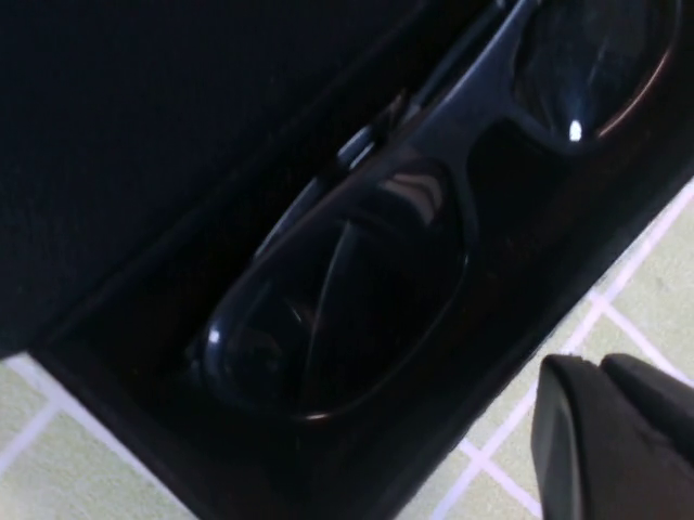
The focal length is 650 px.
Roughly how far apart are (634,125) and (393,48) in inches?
1.82

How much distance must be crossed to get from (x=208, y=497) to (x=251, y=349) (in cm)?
2.5

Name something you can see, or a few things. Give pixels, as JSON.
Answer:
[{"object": "glasses", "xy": [369, 249]}, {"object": "lid", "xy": [131, 130]}]

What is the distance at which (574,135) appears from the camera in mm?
118

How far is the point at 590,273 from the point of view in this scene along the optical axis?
0.118m

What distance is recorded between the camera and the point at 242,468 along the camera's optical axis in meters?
0.108

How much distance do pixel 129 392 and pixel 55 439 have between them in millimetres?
47

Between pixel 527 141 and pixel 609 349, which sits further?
pixel 609 349

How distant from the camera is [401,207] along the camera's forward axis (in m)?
0.110

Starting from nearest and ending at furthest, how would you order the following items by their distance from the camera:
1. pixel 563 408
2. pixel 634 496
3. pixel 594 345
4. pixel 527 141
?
pixel 634 496 < pixel 563 408 < pixel 527 141 < pixel 594 345

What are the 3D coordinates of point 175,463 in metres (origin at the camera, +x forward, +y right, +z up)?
(0.106, -0.027, -0.031)

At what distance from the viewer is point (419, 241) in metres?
0.112

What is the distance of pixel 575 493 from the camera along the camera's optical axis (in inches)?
2.90

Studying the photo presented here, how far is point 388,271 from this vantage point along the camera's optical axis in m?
0.111

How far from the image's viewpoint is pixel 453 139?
11.3cm

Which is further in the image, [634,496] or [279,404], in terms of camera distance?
[279,404]

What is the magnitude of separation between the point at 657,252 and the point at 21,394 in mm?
154

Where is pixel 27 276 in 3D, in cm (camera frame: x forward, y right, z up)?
(9.8, -4.7, -0.1)
